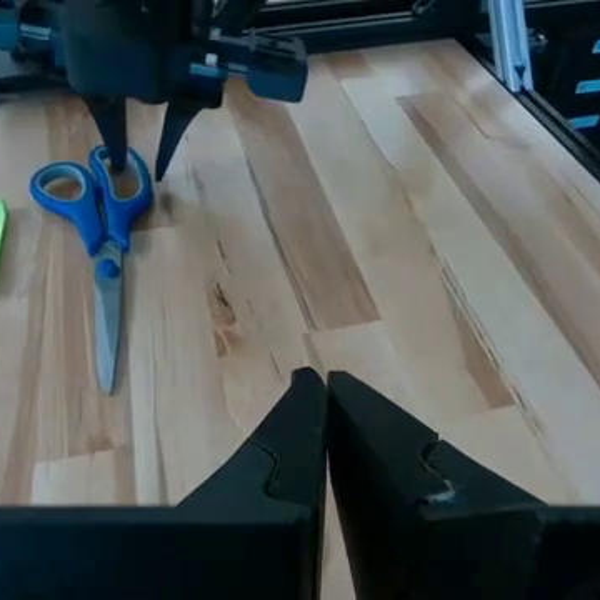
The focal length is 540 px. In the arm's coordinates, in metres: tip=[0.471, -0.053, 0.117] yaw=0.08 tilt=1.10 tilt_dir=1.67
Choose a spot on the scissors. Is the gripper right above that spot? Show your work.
Scissors: at (102, 214)
Spot straight below the gripper: (321, 586)
Offset right in the image ≈ -0.129 m
Offset up in the image ≈ 0.210 m
Image right, in the arm's axes = (cos(yaw), sin(yaw)) = (cos(0.08), sin(0.08)) = (0.997, 0.080)
Image up, in the arm's axes = (-sin(yaw), cos(yaw)) = (-0.080, 0.997)
Move = offset right * image right + offset up * image up = -0.129 * (0.997, 0.080) + 0.210 * (-0.080, 0.997) = (-0.145, 0.199) m
New position = tip + move = (0.471, -0.053) + (-0.145, 0.199) = (0.326, 0.146) m
Length of the move = sqrt((-0.145)^2 + 0.199^2) = 0.246 m
Lined up (within 0.02 m)? 0.246 >= 0.02, so no
